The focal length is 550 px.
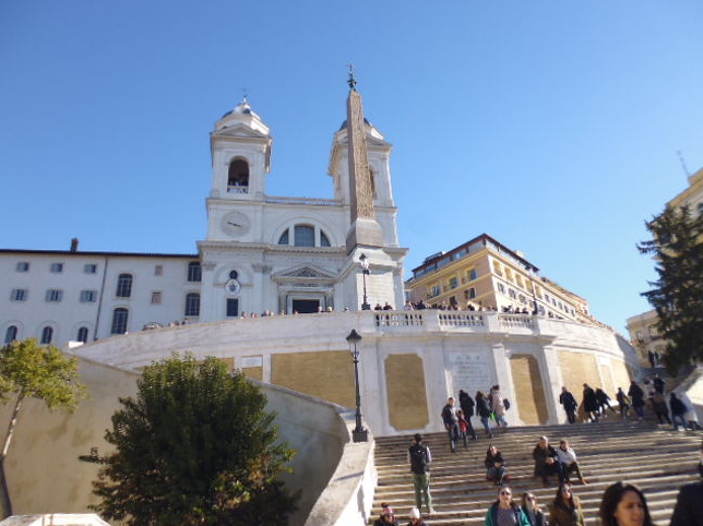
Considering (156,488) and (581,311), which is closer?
(156,488)

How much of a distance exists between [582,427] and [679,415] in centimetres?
297

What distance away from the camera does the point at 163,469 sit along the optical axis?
1079cm

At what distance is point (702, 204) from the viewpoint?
1542 inches

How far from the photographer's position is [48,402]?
15748 mm

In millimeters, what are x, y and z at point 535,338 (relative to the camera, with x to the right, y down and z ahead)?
(6947, 2865, 20786)

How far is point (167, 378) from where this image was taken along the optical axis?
12.3m

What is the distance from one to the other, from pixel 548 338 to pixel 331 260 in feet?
72.9

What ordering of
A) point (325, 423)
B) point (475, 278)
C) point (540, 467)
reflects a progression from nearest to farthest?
1. point (540, 467)
2. point (325, 423)
3. point (475, 278)

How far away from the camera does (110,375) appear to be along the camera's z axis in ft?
53.9

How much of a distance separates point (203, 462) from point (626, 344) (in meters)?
22.9

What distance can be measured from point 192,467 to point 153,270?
116 ft

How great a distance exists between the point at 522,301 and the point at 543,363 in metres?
39.6

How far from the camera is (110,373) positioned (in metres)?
16.4

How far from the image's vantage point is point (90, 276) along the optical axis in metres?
42.4

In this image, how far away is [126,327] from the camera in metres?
41.4

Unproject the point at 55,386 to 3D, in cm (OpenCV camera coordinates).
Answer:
(-860, 359, 1600)

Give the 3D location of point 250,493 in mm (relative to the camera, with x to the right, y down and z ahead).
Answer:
(-1991, 4552, 10868)

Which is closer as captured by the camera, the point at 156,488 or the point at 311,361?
the point at 156,488

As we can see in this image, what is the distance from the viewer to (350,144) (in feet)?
92.7

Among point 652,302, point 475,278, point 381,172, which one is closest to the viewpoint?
point 652,302

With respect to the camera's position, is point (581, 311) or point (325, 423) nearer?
point (325, 423)

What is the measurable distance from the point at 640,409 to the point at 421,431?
671 centimetres
